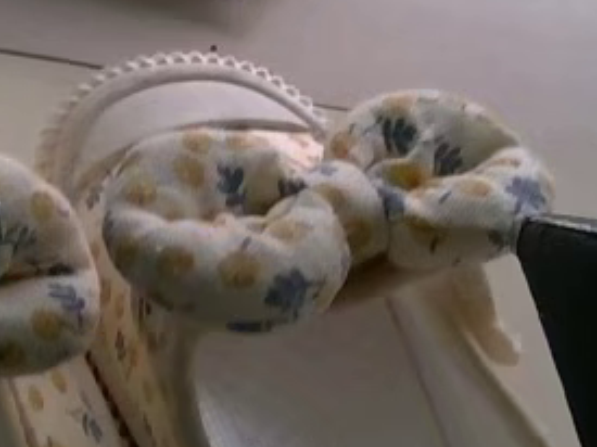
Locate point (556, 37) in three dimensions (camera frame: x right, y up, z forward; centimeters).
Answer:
(8.4, 6.1, 29.1)

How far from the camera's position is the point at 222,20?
0.900 feet

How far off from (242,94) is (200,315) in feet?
0.346

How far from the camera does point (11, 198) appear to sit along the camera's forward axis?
125mm

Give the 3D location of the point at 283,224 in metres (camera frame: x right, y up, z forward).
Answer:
(-0.003, 0.000, 0.146)

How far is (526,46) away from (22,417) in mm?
206

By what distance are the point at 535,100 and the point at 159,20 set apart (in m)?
0.119

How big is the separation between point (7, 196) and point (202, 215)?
35 mm

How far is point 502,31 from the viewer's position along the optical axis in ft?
0.952

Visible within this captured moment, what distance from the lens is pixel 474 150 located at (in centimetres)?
16.8

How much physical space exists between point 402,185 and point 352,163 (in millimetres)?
10

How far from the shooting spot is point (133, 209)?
14.5cm

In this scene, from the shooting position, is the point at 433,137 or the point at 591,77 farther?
the point at 591,77

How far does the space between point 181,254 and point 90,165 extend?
0.263ft

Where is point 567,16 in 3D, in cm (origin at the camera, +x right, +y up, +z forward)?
(9.0, 7.1, 30.0)

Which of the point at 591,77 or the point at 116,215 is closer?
the point at 116,215

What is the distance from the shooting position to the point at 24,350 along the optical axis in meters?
0.125

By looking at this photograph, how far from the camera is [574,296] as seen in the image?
0.305 ft

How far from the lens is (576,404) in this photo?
0.305ft

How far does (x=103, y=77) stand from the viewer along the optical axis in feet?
0.739
